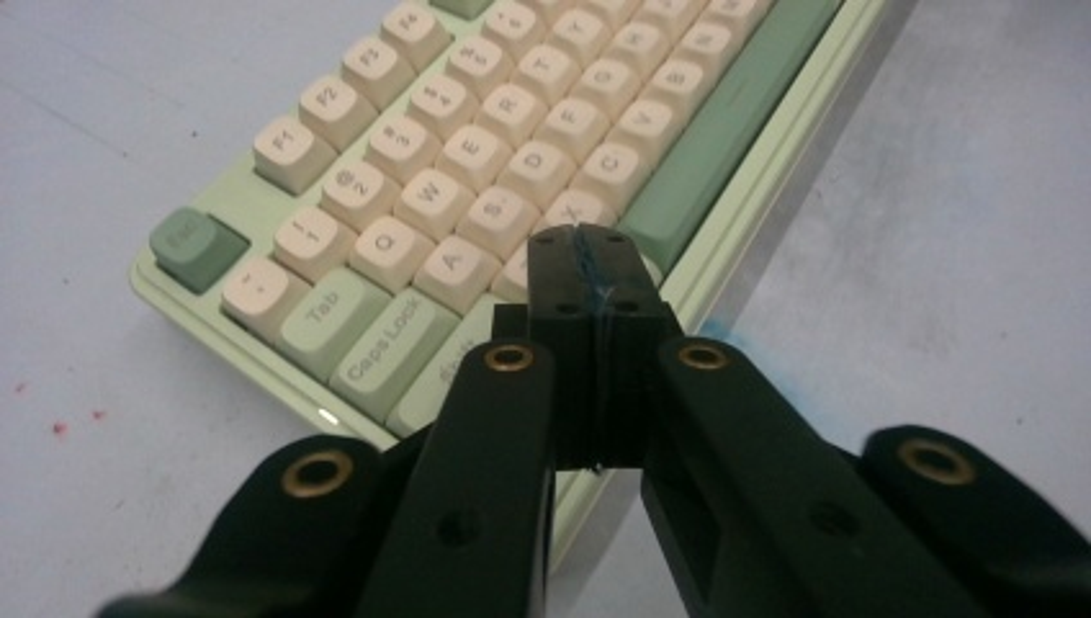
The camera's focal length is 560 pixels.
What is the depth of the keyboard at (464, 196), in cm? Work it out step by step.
Real size ≈ 22.4 cm
Opposite edges: (162, 312), (860, 47)
Size in pixels = √((860 - 162)² + (312 - 47)²) = 747 px
Depth = focal length · real size / size in pixels = 560 · 22.4 / 747 = 16.8 cm
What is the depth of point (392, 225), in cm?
15.0
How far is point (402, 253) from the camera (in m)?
0.146
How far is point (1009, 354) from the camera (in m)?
0.147
